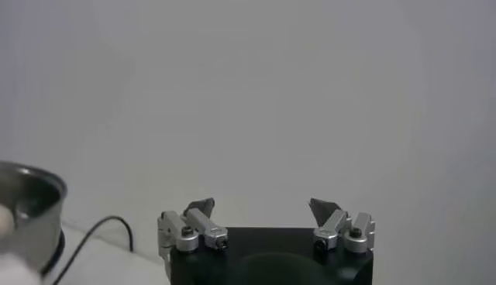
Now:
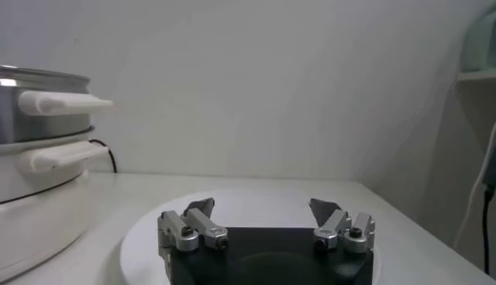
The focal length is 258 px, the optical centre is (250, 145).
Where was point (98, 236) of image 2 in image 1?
out of view
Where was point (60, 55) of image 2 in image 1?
[102, 113]
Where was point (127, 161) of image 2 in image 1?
[144, 242]
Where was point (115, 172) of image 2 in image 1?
[131, 251]
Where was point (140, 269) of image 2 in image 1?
out of view
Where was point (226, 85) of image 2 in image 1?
[271, 181]
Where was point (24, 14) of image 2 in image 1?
[81, 69]
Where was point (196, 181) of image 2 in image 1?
out of view
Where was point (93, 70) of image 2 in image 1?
[128, 134]
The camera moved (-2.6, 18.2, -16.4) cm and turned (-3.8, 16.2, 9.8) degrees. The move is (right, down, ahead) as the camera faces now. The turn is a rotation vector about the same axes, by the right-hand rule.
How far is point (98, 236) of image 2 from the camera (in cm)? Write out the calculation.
Same point in image 1: out of view, so can't triangulate
Depth by eye ≈ 35.6 cm
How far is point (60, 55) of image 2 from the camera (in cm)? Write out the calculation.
Same point in image 1: (102, 113)
Lens distortion: small
Without the rotation = (102, 113) rotated by (3.8, -16.2, -9.8) degrees = (-26, 125)
Shift in x = -26 − 60 = -86 px
Pixels from centre = -26 − 250 = -276 px
Depth = (focal length × move right − pixels from centre × move ahead) / shift = (258 × (-2.6) − (-276) × (-16.4)) / (-86) = (-670.8 − 4526.4) / (-86) = -5197.2 / (-86) = 60.4 cm
